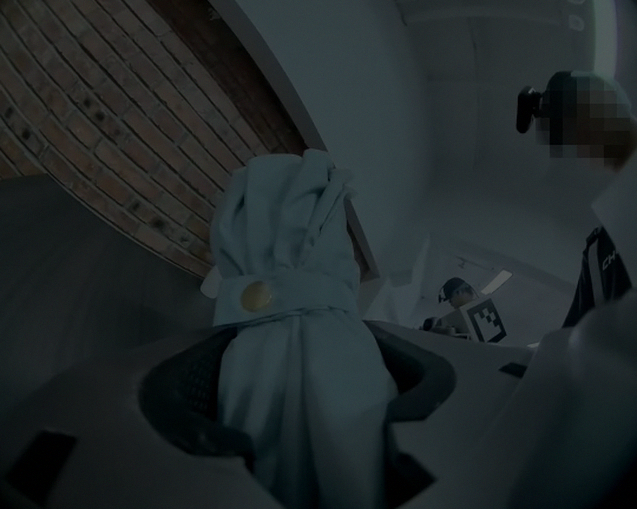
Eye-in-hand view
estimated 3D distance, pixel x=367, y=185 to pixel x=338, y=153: 31.7 cm
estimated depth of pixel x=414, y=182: 151.4 cm
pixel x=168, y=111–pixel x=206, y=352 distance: 62.4 cm
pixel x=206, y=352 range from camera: 7.5 cm
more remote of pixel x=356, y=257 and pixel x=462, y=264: pixel x=462, y=264
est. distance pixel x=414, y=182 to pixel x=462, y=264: 258.9 cm
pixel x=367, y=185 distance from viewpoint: 92.0 cm
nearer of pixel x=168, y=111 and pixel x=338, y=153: pixel x=168, y=111
